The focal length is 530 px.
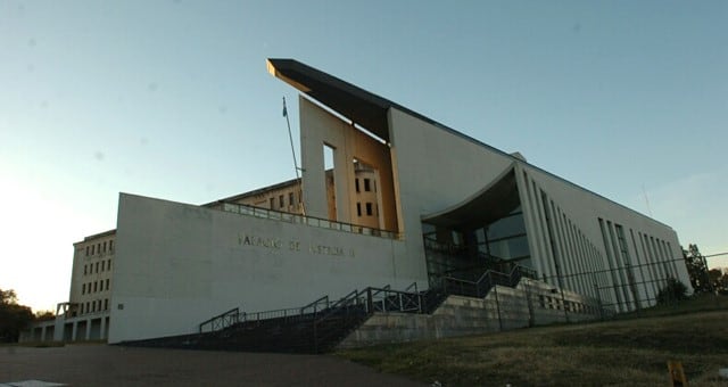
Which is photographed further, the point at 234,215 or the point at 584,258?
the point at 584,258

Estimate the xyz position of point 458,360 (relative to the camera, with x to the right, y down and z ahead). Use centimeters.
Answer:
(181, 318, 1019)

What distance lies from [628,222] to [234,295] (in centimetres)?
4198

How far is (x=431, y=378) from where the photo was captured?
9125 mm

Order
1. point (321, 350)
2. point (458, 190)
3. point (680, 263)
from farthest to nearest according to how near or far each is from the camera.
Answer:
1. point (680, 263)
2. point (458, 190)
3. point (321, 350)

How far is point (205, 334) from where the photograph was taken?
19.9 metres

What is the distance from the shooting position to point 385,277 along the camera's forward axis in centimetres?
3450

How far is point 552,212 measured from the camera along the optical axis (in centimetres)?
3131

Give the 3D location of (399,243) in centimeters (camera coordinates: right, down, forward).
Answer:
(242, 334, 3609)

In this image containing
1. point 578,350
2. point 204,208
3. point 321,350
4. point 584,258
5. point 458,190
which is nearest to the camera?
point 578,350

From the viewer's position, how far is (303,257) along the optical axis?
30438 mm

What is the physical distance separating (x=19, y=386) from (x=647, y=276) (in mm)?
53270

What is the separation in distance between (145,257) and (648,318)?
2056 cm

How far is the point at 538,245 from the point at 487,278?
7.10m

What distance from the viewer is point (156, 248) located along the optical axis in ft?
82.1

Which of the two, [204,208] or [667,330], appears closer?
[667,330]

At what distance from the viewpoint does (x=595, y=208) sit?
46.6 m

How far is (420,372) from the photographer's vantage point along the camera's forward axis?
9.64 meters

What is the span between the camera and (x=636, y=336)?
443 inches

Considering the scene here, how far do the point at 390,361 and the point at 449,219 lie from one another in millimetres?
26851

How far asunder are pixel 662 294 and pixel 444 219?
1444 cm

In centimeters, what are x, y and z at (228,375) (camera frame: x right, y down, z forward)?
(-252, 336, 990)

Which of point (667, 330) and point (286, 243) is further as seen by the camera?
point (286, 243)
